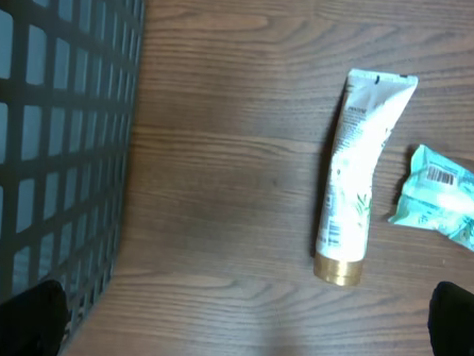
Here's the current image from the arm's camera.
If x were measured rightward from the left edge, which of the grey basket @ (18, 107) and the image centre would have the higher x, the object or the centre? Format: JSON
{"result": "the centre"}
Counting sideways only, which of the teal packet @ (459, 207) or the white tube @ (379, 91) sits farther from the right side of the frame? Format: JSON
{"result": "the white tube"}
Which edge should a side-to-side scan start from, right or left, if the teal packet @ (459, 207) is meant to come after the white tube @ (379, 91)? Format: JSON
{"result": "left"}
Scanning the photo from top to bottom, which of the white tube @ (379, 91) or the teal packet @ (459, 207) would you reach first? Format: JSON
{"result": "the white tube"}
